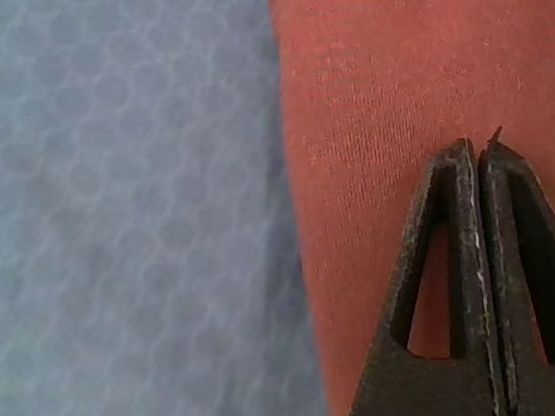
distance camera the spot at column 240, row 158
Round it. 13cm
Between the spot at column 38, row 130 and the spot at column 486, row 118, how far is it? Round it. 9cm
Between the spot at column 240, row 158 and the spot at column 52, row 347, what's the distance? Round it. 5cm
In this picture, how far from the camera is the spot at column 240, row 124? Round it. 13cm
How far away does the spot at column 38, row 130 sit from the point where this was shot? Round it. 14cm
